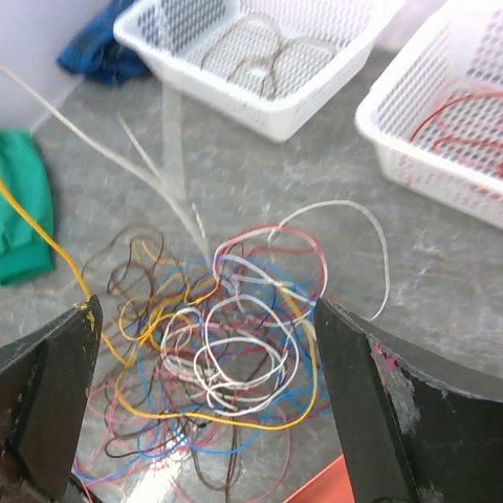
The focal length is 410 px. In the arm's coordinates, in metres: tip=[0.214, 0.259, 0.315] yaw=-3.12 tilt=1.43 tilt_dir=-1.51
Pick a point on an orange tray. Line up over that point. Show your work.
Orange tray: pixel (330, 486)
Spot straight below the gripper: (279, 432)
Gap right in the picture: about 0.041 m
Gap up in the picture: about -0.047 m
Picture right, in the arm's axes = (cos(yaw), sin(yaw)) = (cos(-3.12), sin(-3.12)) = (-1.000, -0.022)
Picture up, in the arm's axes = (-sin(yaw), cos(yaw)) = (0.022, -1.000)
Move = gap right * picture right + gap up * picture up = 0.041 * (-1.000, -0.022) + (-0.047) * (0.022, -1.000) = (-0.042, 0.046) m
Target = tip + move = (0.214, 0.259) + (-0.042, 0.046) = (0.172, 0.305) m
Distance to move = sqrt((-0.042)^2 + 0.046^2) = 0.062 m
Already lined up (within 0.02 m)? 0.062 >= 0.02, so no
